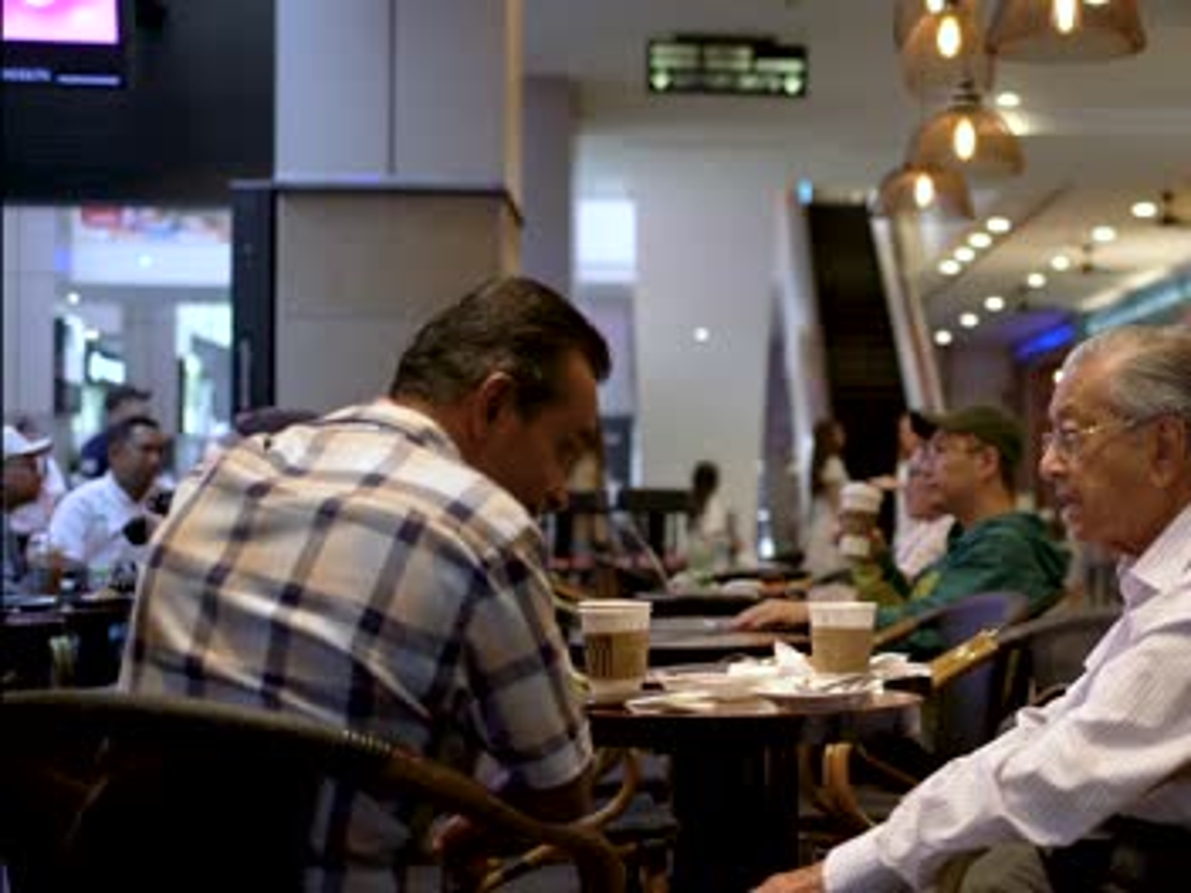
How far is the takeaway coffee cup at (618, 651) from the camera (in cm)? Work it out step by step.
Opposite edges: (614, 599), (614, 701)
Real size ≈ 14.8 cm
Apparent size = 701 - 599 = 102 px
Focal length ≈ 1920 px
Distance = focal length × real size / apparent size = 1920 × 14.8 / 102 = 278.6 cm
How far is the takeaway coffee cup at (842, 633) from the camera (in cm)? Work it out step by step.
Opposite edges: (841, 601), (841, 674)
Real size ≈ 11.1 cm
Apparent size = 674 - 601 = 73 px
Distance = focal length × real size / apparent size = 1920 × 11.1 / 73 = 291.9 cm
